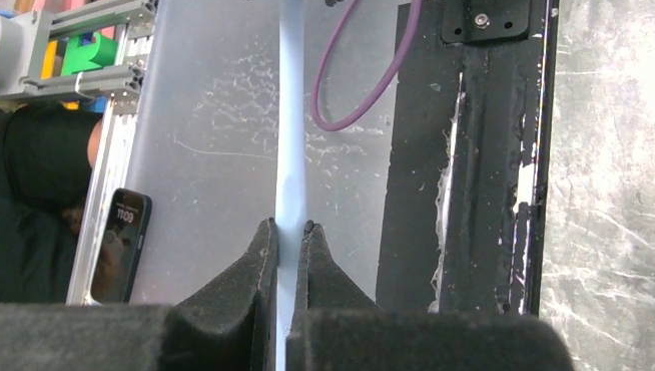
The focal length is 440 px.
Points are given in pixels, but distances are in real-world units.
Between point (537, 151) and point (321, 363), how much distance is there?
34.7 centimetres

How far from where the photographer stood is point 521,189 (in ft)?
1.11

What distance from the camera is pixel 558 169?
1.076 ft

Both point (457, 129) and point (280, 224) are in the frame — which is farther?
point (457, 129)

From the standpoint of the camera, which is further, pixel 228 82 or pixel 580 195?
pixel 228 82

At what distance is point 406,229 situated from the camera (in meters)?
0.37

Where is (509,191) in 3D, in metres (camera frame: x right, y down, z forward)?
(0.140, 0.004, 0.341)

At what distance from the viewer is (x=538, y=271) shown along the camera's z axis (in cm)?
32.3

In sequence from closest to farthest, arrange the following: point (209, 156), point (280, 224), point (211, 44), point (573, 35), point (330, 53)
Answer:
point (280, 224)
point (573, 35)
point (330, 53)
point (209, 156)
point (211, 44)

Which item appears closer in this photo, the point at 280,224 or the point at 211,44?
the point at 280,224

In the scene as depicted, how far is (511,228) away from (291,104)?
268 millimetres

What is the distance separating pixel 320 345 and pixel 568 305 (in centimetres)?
33.4

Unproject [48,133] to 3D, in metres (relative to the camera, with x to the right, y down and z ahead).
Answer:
(-0.528, -0.097, 0.794)

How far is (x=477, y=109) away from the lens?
0.36 metres

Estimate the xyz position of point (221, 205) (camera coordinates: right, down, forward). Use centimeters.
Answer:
(-12.0, 2.2, 48.6)

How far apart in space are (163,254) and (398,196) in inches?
11.97

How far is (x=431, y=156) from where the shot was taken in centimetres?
37.3

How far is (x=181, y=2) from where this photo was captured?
58.8cm

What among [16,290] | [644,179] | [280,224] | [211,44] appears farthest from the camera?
[16,290]

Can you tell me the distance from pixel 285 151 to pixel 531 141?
272mm

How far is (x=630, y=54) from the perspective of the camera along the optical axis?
0.32 metres

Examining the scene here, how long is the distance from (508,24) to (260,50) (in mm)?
266

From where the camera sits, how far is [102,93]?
0.63m
